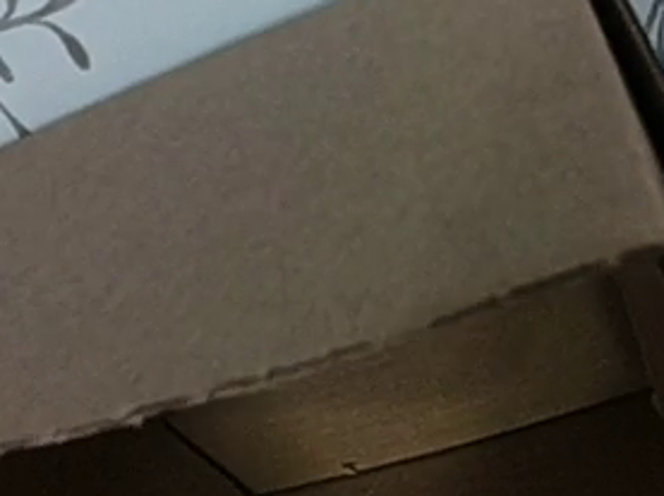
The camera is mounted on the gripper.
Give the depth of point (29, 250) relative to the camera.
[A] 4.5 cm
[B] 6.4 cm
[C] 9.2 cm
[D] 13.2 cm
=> [C]
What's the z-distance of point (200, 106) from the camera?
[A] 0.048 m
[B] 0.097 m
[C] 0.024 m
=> [B]
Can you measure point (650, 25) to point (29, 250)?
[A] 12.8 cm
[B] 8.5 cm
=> [B]
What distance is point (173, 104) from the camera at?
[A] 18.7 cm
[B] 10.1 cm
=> [B]
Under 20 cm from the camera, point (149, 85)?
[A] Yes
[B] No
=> [A]
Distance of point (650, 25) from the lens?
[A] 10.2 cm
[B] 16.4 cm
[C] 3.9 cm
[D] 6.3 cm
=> [A]
